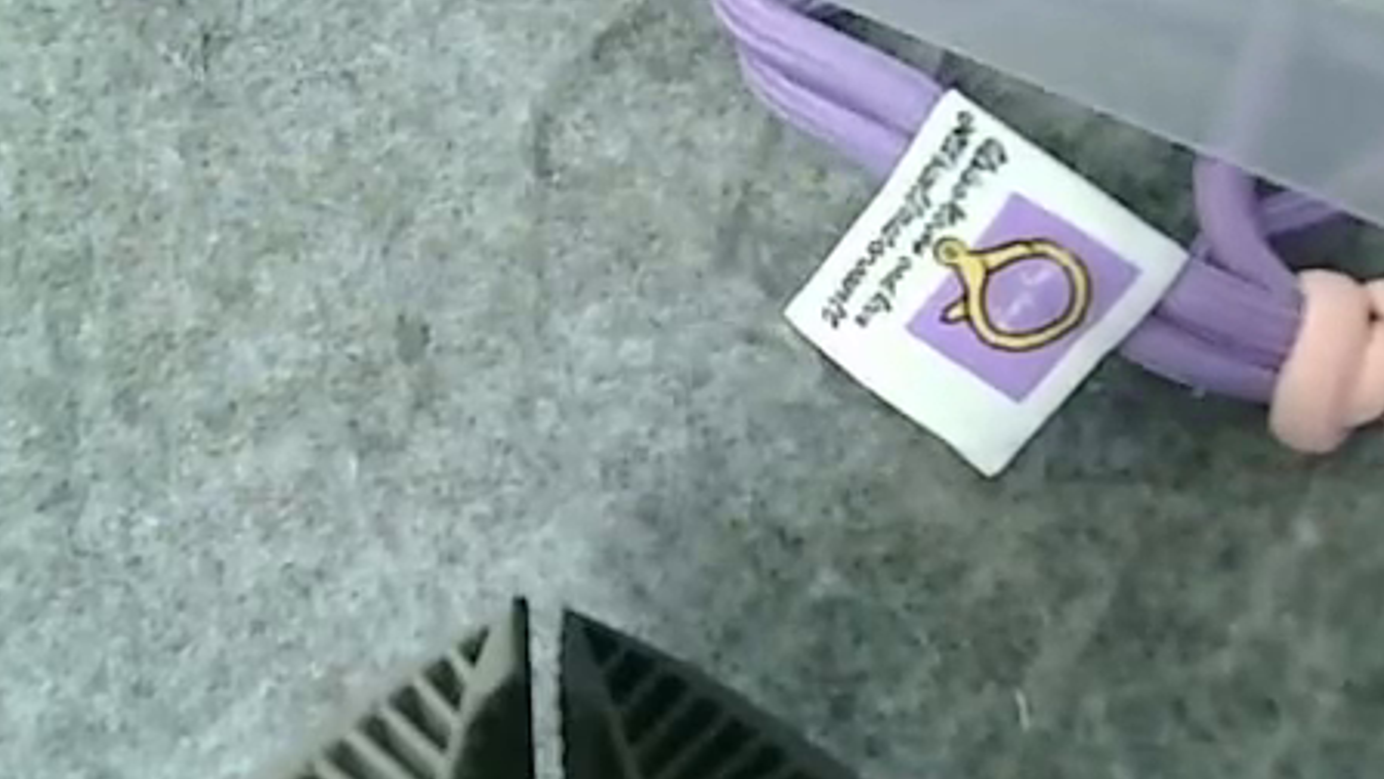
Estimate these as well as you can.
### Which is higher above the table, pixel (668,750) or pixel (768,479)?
Of pixel (668,750) and pixel (768,479), pixel (668,750) is higher.

